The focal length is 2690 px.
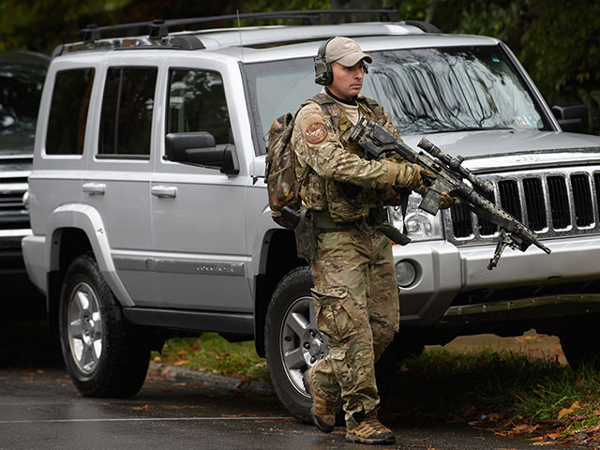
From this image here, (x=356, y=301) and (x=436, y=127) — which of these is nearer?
(x=356, y=301)

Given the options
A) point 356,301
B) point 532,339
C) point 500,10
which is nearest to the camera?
point 356,301

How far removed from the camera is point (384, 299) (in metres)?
13.6

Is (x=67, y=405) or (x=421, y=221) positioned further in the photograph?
(x=67, y=405)

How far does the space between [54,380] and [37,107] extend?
463cm

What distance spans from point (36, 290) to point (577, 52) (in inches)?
192

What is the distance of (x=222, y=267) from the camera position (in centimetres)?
1602

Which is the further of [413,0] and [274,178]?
[413,0]

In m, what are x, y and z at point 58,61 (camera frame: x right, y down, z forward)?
(-1.78, -1.20, 19.81)

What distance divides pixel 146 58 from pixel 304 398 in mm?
3557

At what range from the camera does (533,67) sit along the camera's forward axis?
23.5 meters

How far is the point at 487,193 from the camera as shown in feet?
44.1

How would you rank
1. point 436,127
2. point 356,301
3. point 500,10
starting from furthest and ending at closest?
1. point 500,10
2. point 436,127
3. point 356,301

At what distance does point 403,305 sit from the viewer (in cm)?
1396

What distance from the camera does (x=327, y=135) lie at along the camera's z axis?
13.1 m

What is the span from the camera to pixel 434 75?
641 inches

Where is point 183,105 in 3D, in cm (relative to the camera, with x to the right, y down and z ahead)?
(-74, -76, 1703)

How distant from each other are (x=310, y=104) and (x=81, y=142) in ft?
18.5

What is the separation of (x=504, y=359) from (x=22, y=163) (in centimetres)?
663

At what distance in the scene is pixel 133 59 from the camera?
58.8 feet

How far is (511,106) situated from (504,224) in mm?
3427

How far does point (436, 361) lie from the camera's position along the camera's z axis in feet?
62.4

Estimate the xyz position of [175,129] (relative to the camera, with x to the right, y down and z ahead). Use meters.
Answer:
(-0.79, -0.61, 17.12)
